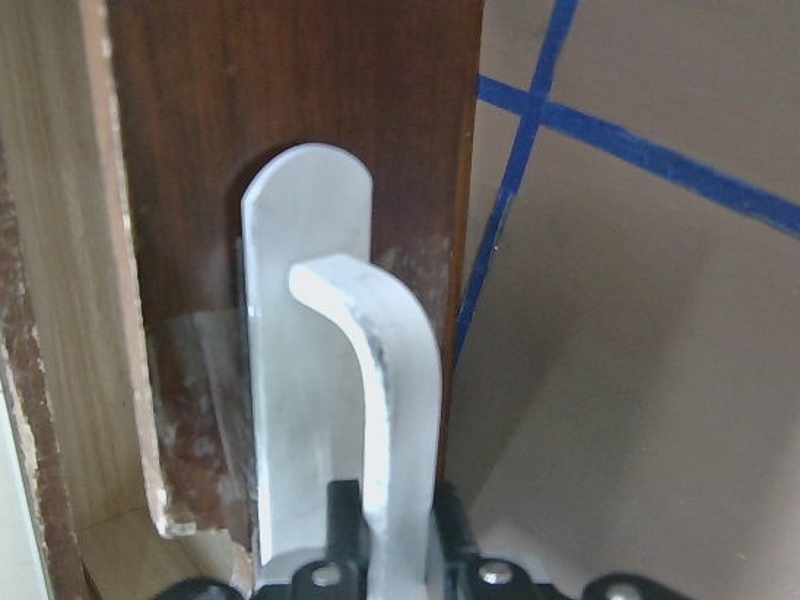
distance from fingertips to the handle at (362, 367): 2.1 in
